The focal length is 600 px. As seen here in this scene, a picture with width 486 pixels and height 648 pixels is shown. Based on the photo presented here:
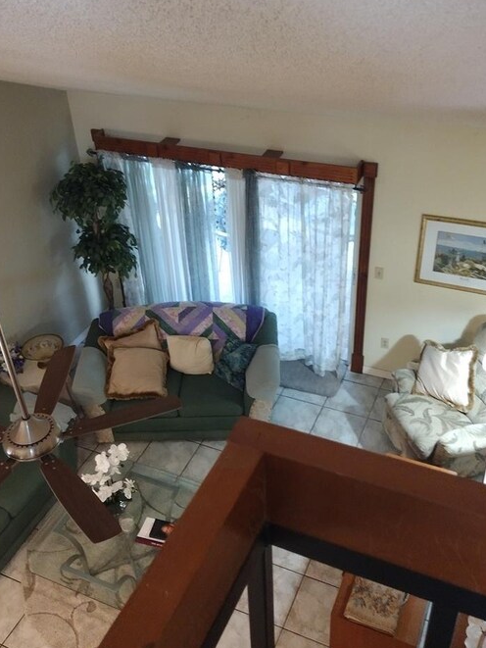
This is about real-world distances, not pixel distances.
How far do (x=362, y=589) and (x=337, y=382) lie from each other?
228cm

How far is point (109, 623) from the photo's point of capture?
11.2 ft

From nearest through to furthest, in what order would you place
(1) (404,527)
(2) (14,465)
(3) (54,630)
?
(1) (404,527), (2) (14,465), (3) (54,630)

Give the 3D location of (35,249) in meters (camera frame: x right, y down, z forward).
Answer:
(-1.78, -0.64, 5.07)

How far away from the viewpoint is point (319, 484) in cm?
70

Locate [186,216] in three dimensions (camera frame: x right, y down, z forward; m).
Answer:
(-0.48, -0.93, 5.09)

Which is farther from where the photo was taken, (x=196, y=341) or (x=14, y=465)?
(x=196, y=341)

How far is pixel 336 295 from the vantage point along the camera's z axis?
16.2ft

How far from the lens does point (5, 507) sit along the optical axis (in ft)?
12.4

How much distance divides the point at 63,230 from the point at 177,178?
1244 mm

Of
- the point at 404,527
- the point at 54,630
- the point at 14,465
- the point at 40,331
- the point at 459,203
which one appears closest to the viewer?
the point at 404,527

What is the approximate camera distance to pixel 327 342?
5.17 m

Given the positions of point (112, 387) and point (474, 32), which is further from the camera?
point (112, 387)

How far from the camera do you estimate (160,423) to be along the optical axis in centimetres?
459

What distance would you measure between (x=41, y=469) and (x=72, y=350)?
0.74 m

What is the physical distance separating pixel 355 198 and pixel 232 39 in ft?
12.5

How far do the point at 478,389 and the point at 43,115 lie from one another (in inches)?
160

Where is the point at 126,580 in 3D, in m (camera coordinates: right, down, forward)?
(-0.67, 1.48, 3.46)

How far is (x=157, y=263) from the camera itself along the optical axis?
5494 mm

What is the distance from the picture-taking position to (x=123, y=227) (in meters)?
5.07

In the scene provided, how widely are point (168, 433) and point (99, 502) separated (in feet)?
8.28

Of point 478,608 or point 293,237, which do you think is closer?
point 478,608

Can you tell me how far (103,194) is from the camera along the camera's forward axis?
15.5ft
